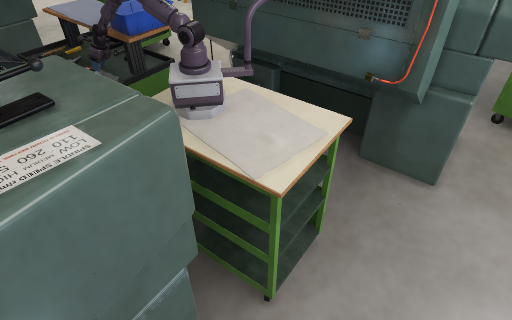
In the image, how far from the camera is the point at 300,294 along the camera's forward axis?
5.646ft

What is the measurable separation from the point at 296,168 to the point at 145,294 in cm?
61.0

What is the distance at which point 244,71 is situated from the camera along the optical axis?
4.439ft

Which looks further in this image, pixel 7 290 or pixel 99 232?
pixel 99 232

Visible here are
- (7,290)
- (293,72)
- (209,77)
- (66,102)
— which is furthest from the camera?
(293,72)

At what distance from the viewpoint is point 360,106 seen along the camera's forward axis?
2.43m

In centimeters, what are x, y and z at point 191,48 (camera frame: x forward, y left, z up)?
(127.2, 24.3, 42.0)

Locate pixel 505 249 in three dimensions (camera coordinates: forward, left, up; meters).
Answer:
(1.926, -1.423, -0.510)

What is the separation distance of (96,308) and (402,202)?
1.97 metres

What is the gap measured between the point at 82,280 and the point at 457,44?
2063 millimetres

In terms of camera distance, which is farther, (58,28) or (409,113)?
(58,28)

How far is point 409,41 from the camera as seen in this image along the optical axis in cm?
165.1

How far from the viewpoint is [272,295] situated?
1.55 metres

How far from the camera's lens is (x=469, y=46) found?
1821 millimetres

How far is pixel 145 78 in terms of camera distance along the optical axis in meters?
1.74

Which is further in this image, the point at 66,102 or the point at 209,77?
the point at 209,77

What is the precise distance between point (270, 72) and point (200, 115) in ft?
4.55

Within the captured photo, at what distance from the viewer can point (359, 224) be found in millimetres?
2066

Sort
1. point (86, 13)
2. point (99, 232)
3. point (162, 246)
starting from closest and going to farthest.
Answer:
1. point (99, 232)
2. point (162, 246)
3. point (86, 13)

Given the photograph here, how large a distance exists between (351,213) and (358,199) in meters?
0.14

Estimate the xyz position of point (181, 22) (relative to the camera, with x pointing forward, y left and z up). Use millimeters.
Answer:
(1235, 273, 503)

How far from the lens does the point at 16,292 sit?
0.53 m

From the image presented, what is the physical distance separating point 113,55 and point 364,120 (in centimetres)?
172.6
